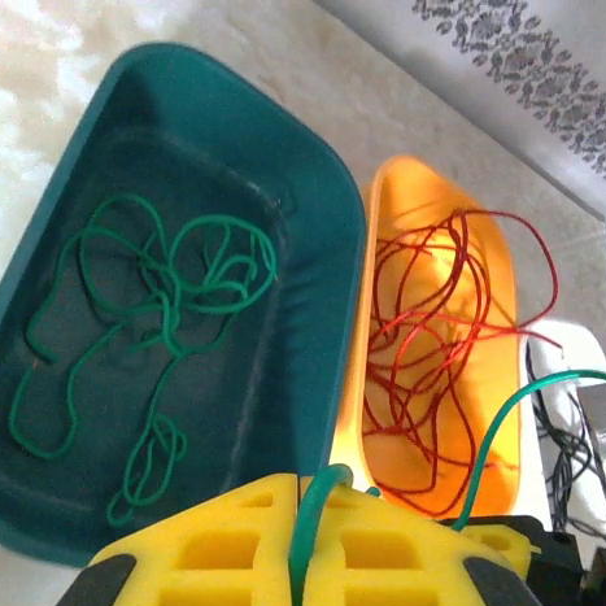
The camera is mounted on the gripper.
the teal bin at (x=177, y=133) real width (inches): 6.4
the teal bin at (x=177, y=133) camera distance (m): 0.306
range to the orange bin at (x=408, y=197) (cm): 39.0
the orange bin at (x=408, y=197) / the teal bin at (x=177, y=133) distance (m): 0.180
